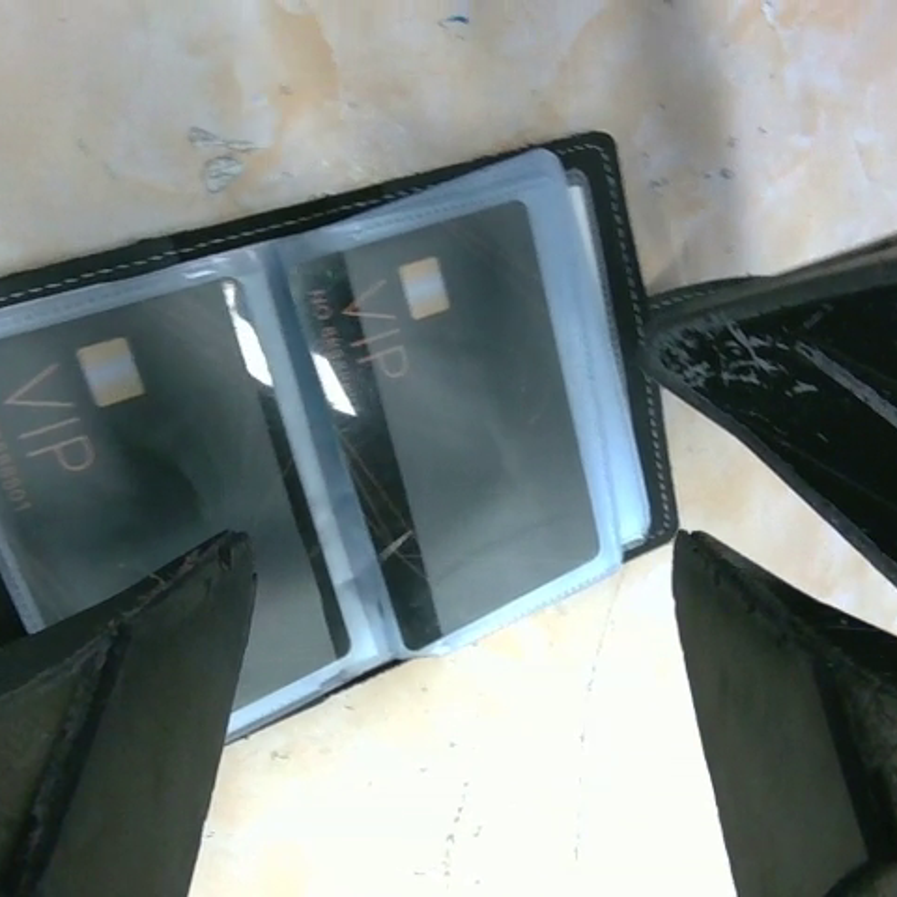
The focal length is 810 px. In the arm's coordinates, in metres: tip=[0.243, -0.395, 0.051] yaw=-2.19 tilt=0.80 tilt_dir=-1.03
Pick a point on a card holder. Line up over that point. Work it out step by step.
Card holder: at (180, 387)
Going straight down, the gripper lands at: (417, 523)
Offset right in the image ≈ -0.046 m
Offset up in the image ≈ 0.030 m
Image right, in the arm's axes = (cos(yaw), sin(yaw)) = (cos(-2.19), sin(-2.19)) = (-0.580, -0.814)
Image up, in the arm's axes = (-sin(yaw), cos(yaw)) = (0.814, -0.580)
Move = offset right · image right + offset up · image up = -0.046 · (-0.580, -0.814) + 0.030 · (0.814, -0.580) = (0.051, 0.020) m
Goal = tip + move = (0.243, -0.395) + (0.051, 0.020) = (0.294, -0.375) m
Length of the move = √(0.051² + 0.020²) = 0.055 m
Already lined up (within 0.02 m)? 0.055 ≥ 0.02, so no
